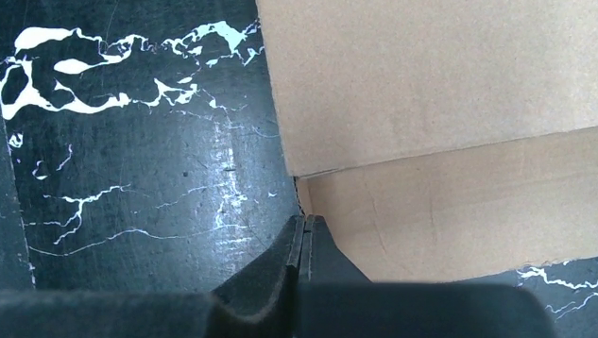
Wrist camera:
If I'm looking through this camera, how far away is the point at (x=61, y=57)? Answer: roughly 7.5 inches
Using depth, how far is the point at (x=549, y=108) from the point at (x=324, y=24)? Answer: roughly 2.8 inches
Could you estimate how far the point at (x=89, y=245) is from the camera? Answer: roughly 7.7 inches
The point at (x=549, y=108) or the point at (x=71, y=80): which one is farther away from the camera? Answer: the point at (x=71, y=80)
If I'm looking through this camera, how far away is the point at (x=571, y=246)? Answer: roughly 6.8 inches
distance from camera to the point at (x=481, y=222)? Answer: roughly 6.9 inches
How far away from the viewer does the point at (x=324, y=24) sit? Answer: roughly 4.7 inches
